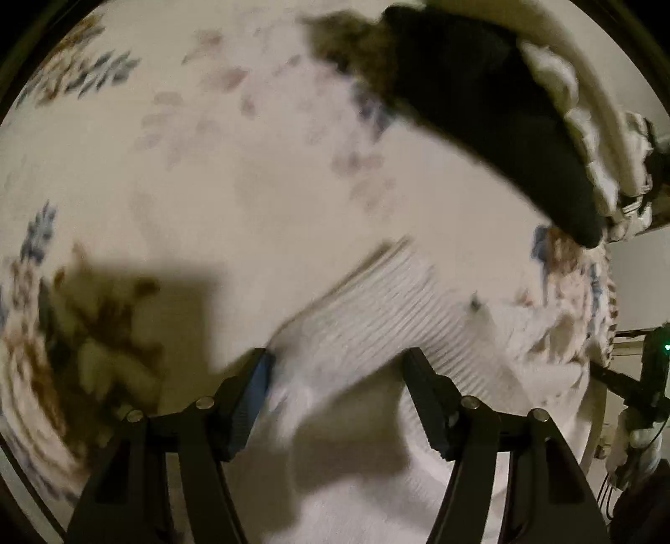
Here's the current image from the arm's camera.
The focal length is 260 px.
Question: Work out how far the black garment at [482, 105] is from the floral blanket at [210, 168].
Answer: about 0.169 metres

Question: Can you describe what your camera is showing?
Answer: My black gripper fingers are over a white ribbed piece of clothing on a floral-patterned fabric surface, with more clothes piled at the top right.

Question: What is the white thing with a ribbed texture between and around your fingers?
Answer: It looks like a white knitted garment.

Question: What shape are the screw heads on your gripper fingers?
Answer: Round.

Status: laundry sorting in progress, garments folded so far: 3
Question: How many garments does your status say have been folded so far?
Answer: My status says 3 garments have been folded so far.

